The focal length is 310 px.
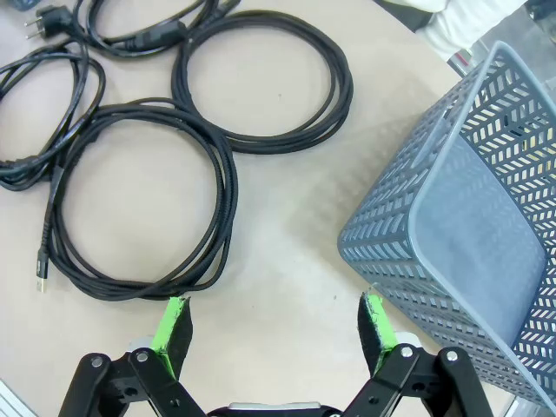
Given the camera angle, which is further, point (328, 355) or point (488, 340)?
point (328, 355)

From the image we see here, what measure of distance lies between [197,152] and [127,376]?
0.202m

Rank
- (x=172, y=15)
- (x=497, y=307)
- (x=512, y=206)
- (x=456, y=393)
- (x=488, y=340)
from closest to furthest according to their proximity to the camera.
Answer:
1. (x=456, y=393)
2. (x=488, y=340)
3. (x=172, y=15)
4. (x=497, y=307)
5. (x=512, y=206)

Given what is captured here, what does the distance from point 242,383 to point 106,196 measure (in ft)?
0.635

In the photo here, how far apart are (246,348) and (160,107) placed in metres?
0.209

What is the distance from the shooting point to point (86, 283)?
211 millimetres

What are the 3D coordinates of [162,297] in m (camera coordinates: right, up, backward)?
(-0.092, -0.064, -0.230)

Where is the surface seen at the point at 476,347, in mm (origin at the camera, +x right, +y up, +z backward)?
(146, -96, -185)

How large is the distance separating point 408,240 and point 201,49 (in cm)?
25.4

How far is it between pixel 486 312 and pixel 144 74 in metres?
0.435

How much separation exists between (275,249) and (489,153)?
0.265 m

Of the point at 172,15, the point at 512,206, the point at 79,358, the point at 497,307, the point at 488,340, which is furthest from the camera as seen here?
the point at 512,206

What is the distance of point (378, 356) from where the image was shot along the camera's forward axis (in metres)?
0.099

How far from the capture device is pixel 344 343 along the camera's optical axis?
25.8 cm

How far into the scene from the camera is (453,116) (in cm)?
17.3

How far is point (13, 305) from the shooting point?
20.3 cm

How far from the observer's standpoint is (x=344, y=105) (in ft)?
0.907

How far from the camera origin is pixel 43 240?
204 mm

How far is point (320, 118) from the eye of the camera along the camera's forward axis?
28.2 centimetres

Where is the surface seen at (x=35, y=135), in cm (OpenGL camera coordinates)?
(-23.0, 7.6, -22.5)

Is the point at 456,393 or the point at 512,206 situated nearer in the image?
the point at 456,393

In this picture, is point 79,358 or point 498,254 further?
point 498,254

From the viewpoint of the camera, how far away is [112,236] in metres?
0.232
